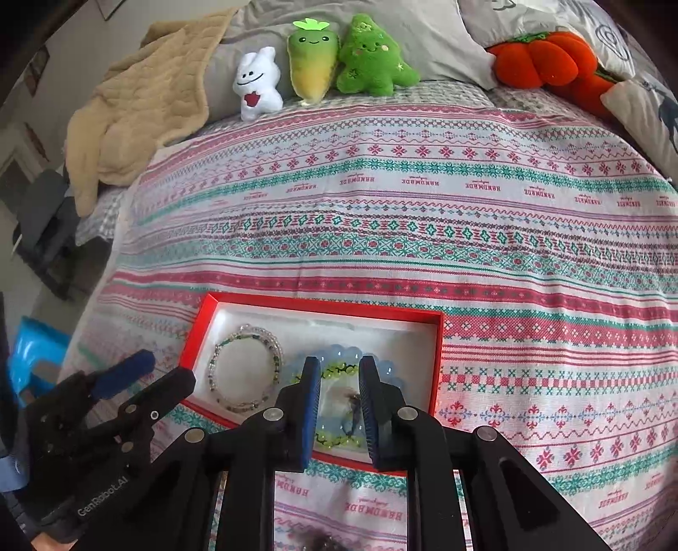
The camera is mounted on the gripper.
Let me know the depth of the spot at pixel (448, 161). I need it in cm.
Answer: Roughly 25.0 centimeters.
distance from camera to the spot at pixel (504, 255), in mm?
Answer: Estimated at 196 millimeters.
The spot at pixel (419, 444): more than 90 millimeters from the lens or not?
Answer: no
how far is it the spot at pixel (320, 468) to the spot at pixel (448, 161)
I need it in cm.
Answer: Estimated: 32.2 centimeters.
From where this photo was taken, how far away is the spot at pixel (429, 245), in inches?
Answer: Looks like 8.4 inches.
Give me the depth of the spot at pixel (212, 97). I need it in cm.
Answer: Close to 47.3 centimeters.
